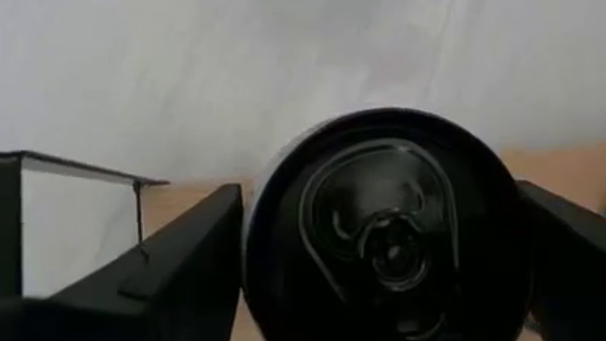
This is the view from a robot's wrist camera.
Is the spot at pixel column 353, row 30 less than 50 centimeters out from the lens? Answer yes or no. Yes.
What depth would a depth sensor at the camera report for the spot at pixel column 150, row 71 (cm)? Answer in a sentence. It's 28.5 centimeters away.
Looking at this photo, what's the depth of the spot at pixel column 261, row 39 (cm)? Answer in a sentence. I'd say 29.3 centimeters.
